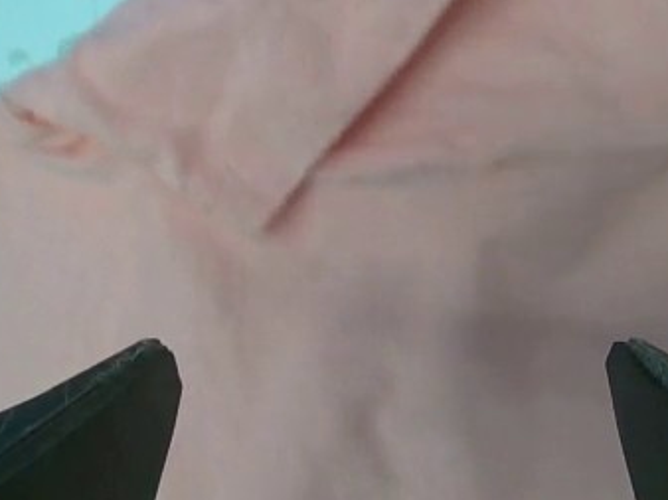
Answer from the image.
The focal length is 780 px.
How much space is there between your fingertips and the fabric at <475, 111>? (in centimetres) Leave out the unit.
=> 7.7
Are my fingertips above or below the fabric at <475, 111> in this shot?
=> below
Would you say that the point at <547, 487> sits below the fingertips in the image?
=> yes
